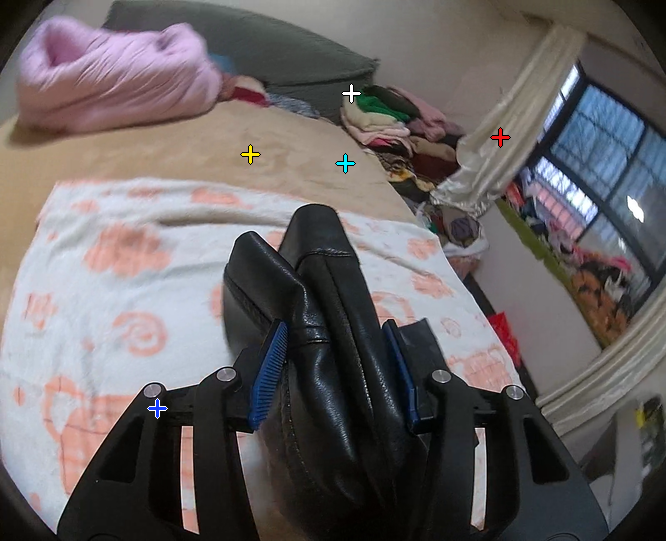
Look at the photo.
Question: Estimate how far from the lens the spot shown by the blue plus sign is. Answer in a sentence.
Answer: Looking through the camera, the spot shown by the blue plus sign is about 5 centimeters away.

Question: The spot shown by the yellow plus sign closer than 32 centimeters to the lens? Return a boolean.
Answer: False

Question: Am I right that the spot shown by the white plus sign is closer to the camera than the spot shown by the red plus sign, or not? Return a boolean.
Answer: False

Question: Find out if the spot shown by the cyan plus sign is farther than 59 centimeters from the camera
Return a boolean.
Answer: True

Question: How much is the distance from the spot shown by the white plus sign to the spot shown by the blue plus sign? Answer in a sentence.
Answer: The direct distance between the spot shown by the white plus sign and the spot shown by the blue plus sign works out to 206 centimeters.

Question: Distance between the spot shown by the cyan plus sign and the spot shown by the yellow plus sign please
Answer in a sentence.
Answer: The spot shown by the yellow plus sign lies at a distance from the spot shown by the cyan plus sign of about 46 centimeters.

